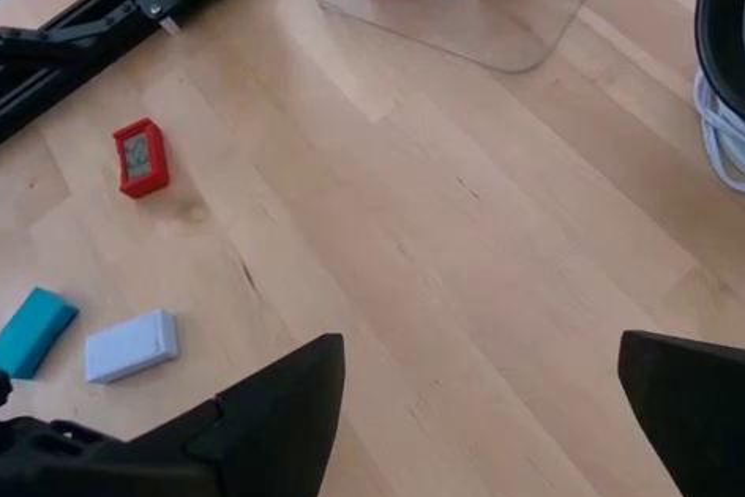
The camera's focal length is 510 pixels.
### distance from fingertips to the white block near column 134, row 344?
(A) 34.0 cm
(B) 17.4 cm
A

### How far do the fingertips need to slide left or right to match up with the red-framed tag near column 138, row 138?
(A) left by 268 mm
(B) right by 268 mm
A

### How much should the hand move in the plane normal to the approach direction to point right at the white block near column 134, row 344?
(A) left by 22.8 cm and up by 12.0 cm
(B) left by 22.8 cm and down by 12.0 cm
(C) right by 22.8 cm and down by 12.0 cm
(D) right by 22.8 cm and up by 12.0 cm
B

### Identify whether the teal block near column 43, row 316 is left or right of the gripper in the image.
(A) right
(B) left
B

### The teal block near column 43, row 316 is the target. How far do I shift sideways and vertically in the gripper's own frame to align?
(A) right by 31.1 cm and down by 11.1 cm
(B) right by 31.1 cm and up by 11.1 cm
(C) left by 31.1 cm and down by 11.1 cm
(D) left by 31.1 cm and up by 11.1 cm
C

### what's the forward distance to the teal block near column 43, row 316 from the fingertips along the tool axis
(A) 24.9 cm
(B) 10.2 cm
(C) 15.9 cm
A

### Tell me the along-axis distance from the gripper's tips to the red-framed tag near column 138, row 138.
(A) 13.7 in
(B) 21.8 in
A

